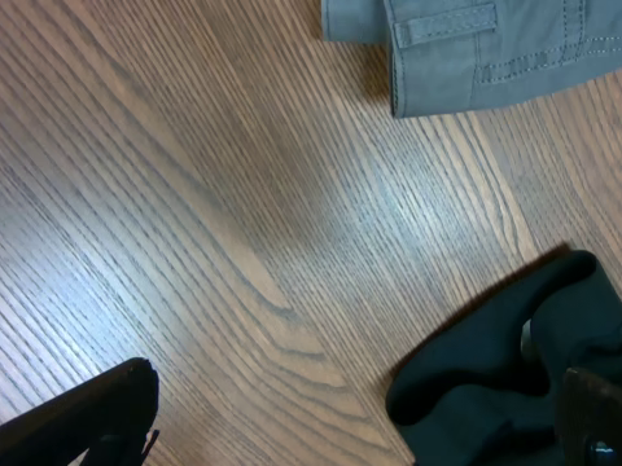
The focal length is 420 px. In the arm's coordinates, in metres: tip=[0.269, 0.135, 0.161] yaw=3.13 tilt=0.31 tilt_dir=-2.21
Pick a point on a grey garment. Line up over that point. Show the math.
Grey garment: pixel (485, 53)
Where the gripper would land: (307, 231)
Error right in the picture ≈ 0.077 m
Error up in the picture ≈ 0.094 m
Picture right, in the arm's axes = (cos(yaw), sin(yaw)) = (cos(3.13), sin(3.13)) = (-1.000, 0.012)
Picture up, in the arm's axes = (-sin(yaw), cos(yaw)) = (-0.012, -1.000)
Move = error right × picture right + error up × picture up = 0.077 × (-1.000, 0.012) + 0.094 × (-0.012, -1.000) = (-0.078, -0.093) m
Goal = tip + move = (0.269, 0.135) + (-0.078, -0.093) = (0.191, 0.042) m
Length of the move = √((-0.078)² + (-0.093)²) = 0.121 m
Lined up to begin with (within 0.02 m)? 0.121 ≥ 0.02, so no
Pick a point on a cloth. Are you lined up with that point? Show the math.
Cloth: pixel (471, 395)
Where the gripper would land: (307, 231)
Error right in the picture ≈ 0.106 m
Error up in the picture ≈ -0.111 m
Picture right, in the arm's axes = (cos(yaw), sin(yaw)) = (cos(3.13), sin(3.13)) = (-1.000, 0.012)
Picture up, in the arm's axes = (-sin(yaw), cos(yaw)) = (-0.012, -1.000)
Move = error right × picture right + error up × picture up = 0.106 × (-1.000, 0.012) + (-0.111) × (-0.012, -1.000) = (-0.105, 0.112) m
Goal = tip + move = (0.269, 0.135) + (-0.105, 0.112) = (0.164, 0.247) m
Length of the move = √((-0.105)² + 0.112²) = 0.154 m
Lined up (within 0.02 m)? 0.154 ≥ 0.02, so no
